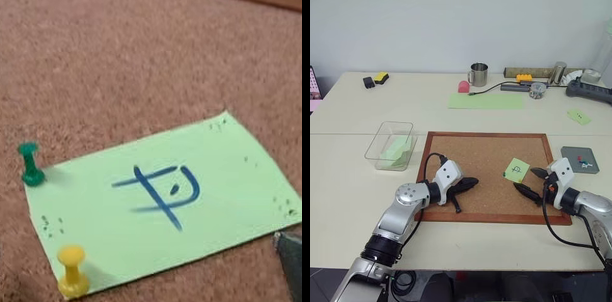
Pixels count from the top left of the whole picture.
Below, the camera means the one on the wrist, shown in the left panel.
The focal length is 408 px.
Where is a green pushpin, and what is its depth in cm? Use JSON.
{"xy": [31, 164], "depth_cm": 13.1}
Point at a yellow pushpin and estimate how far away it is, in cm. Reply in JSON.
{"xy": [72, 270], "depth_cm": 10.2}
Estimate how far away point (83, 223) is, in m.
0.121
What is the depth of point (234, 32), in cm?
18.2
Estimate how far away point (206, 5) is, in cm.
20.1
